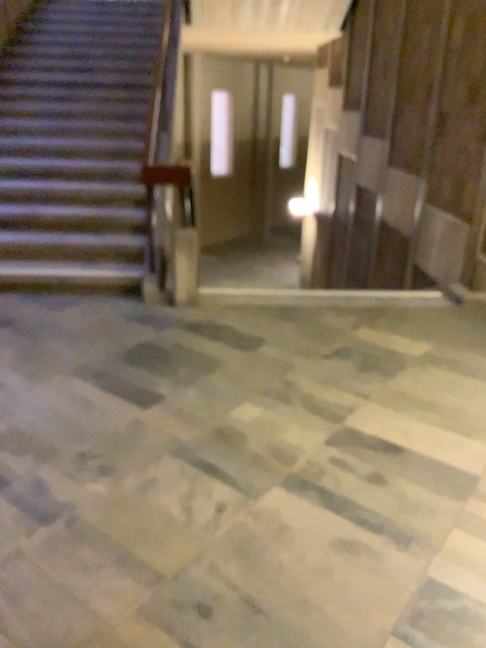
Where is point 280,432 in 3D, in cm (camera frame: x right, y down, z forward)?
(17, 51, 241)

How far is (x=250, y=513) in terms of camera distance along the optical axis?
1917 mm

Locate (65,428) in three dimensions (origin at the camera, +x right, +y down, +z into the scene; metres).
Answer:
(-0.76, 0.48, 2.38)

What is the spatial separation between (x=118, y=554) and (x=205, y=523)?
298mm

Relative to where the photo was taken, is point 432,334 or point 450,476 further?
point 432,334

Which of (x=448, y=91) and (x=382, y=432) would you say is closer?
(x=382, y=432)

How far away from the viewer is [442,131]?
15.1ft

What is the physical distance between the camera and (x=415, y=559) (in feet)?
5.73

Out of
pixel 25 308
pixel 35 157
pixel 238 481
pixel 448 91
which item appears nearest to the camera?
pixel 238 481

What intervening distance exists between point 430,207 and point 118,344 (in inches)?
121

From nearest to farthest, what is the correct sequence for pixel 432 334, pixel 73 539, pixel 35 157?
pixel 73 539 → pixel 432 334 → pixel 35 157

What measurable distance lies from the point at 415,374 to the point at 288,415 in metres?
0.84

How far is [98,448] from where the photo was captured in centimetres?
225

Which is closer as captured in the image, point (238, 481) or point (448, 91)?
point (238, 481)

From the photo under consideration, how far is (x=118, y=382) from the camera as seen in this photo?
2.78 metres

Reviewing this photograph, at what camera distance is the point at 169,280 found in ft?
12.4

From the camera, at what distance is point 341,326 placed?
3.59 meters

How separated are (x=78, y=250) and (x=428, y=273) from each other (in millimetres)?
2970

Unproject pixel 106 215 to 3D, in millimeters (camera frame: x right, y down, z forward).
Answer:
(-1126, -844, 4566)

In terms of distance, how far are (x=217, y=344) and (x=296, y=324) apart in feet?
2.03

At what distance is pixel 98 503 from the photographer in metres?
1.94

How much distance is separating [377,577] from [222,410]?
1083 mm

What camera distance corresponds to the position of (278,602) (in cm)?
158
